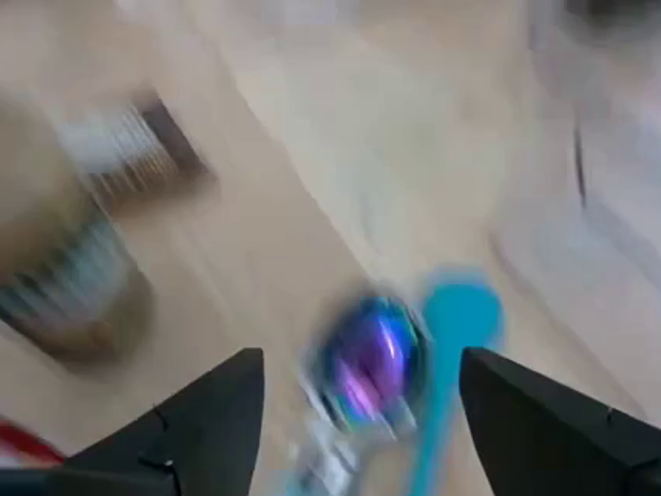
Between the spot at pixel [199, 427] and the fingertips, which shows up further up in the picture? The fingertips are further up in the picture.
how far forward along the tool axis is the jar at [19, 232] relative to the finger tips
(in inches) The jar at [19, 232]: 1.7 inches.
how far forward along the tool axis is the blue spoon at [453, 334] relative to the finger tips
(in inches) The blue spoon at [453, 334]: 3.7 inches.
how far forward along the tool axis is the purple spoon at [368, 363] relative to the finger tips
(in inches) The purple spoon at [368, 363]: 2.9 inches.
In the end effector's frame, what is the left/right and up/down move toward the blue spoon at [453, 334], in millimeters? The in-plane displacement from the gripper axis to the blue spoon at [453, 334] amounts to 48 millimeters to the right and 40 millimeters down.
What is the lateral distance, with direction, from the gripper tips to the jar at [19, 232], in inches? It comes to 3.8 inches to the left.
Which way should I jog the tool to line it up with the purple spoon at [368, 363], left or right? Going by the photo, right.
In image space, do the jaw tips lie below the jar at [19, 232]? Yes.
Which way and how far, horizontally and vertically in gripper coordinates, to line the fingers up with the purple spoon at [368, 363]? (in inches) To center the purple spoon at [368, 363] on the tool axis, the gripper moves 0.4 inches to the right and 1.7 inches down.
